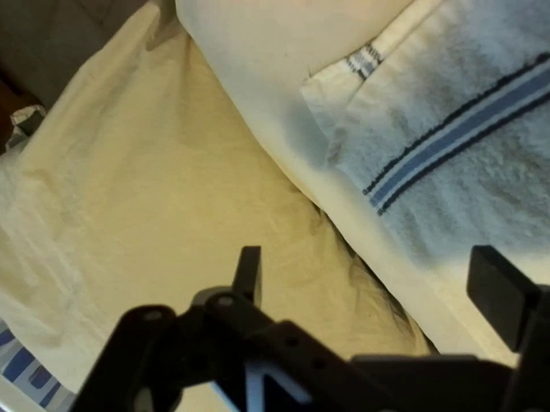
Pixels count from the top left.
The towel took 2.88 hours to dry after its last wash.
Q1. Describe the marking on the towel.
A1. It has a band of blue stripes edged with darker lines.

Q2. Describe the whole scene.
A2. A pale cream-yellow pillow or cloth fills the left and middle of the view, next to a whitish surface with a blue-striped towel lying on it. Dark gripper parts show along the bottom edge, and a bit of blue-and-white patterned material is visible at the lower left.

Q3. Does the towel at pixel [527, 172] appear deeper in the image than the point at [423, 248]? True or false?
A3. false

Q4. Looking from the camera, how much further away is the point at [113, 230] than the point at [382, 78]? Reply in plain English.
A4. Looks like 16.9 centimetres.

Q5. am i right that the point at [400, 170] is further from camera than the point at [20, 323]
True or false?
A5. false

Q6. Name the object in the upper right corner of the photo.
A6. A towel

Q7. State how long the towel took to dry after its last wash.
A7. 2.88 hours

